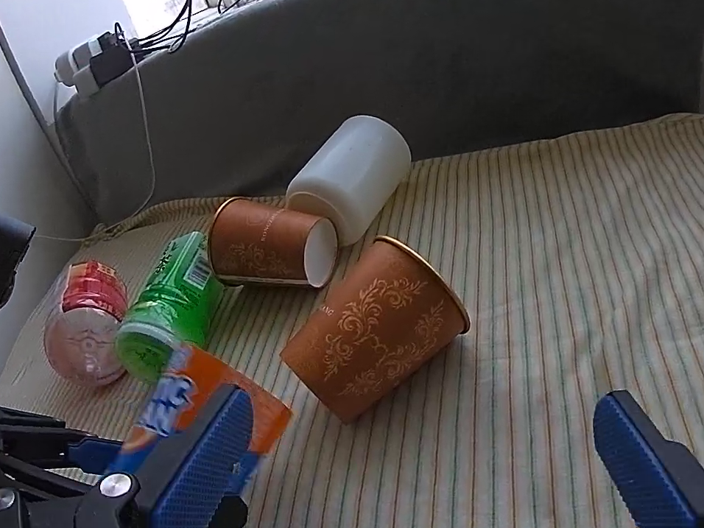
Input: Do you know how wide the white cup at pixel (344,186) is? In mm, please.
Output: 68 mm
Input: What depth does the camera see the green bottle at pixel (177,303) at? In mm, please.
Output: 290 mm
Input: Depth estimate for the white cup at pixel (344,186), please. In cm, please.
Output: 32.7 cm
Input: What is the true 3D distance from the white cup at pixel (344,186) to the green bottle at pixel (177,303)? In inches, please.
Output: 5.9 in
